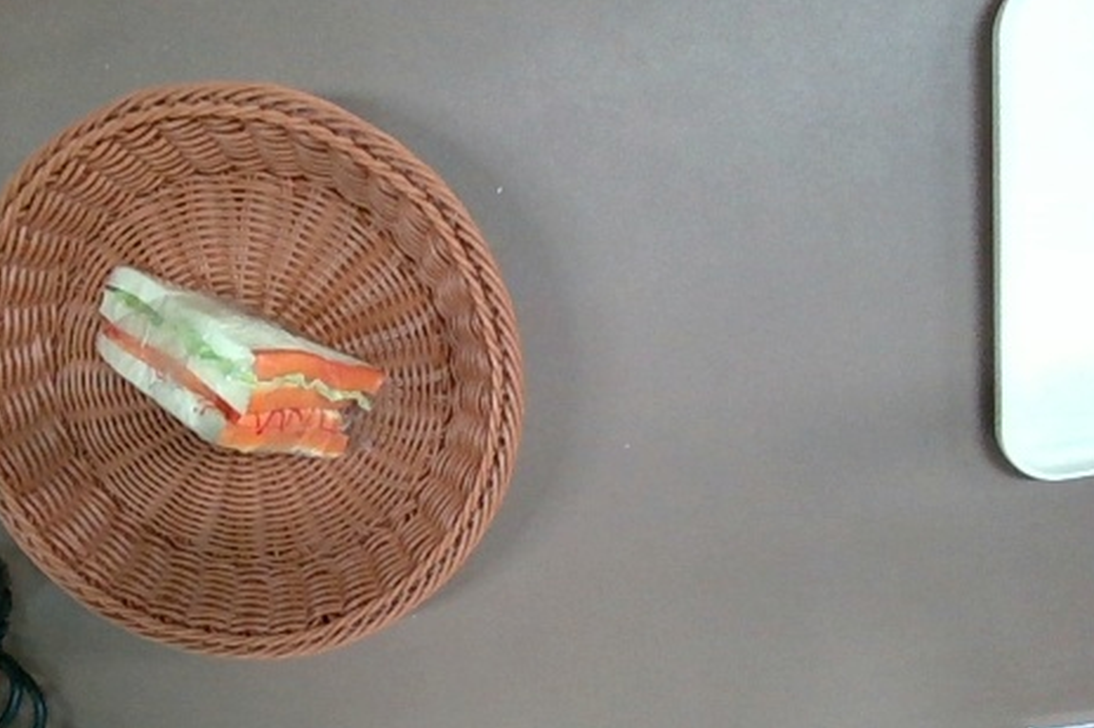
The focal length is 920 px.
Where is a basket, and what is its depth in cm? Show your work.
Location: (50, 467)
Opposite edges: (235, 85), (235, 656)
Apparent span = 656 - 85 = 571 px
Real span ≈ 29.1 cm
Depth = focal length · real span / apparent span = 920 · 29.1 / 571 = 46.9 cm
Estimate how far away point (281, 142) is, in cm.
43.9
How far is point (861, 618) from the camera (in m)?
0.539
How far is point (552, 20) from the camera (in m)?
0.455
